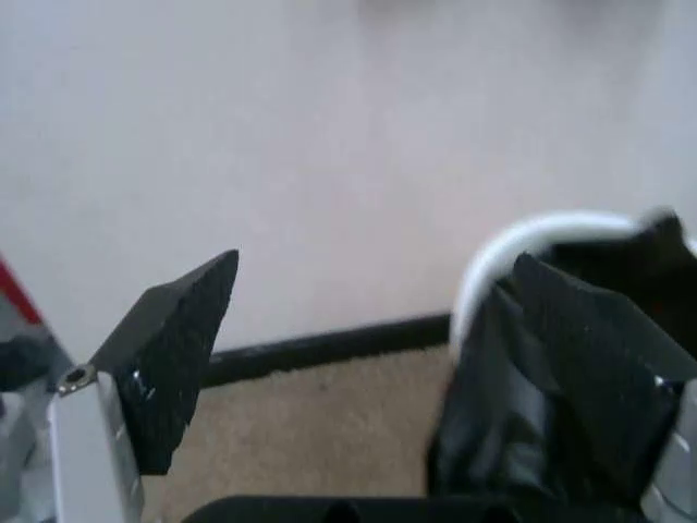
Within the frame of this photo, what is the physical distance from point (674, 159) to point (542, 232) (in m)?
0.291

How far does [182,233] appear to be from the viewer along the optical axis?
1.327 ft

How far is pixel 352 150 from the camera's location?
0.384 m

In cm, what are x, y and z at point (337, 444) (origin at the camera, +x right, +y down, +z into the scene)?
(-1.5, 18.7, 49.2)

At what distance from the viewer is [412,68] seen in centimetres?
34.8

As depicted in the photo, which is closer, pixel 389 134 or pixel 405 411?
pixel 389 134

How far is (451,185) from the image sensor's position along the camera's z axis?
427 millimetres

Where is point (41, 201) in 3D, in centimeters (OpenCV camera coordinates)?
(-31.3, -4.9, 35.7)

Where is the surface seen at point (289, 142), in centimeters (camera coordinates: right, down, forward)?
(-6.1, -9.6, 36.8)

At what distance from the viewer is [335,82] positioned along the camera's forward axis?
1.128ft

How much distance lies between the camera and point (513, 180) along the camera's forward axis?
436mm

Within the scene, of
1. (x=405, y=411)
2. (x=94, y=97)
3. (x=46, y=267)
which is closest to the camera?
(x=94, y=97)

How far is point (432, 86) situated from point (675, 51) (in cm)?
26.6

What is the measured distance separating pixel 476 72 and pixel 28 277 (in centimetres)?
52.2

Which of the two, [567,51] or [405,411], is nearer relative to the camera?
[567,51]

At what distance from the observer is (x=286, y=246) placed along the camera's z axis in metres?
0.437

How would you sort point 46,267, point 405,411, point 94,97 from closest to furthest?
1. point 94,97
2. point 46,267
3. point 405,411

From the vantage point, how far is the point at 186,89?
0.326 metres

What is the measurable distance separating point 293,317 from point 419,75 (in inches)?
11.46

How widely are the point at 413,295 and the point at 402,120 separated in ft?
0.693

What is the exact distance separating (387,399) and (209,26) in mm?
425

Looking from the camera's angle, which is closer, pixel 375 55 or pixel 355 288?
pixel 375 55

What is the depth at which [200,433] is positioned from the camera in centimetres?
50.5
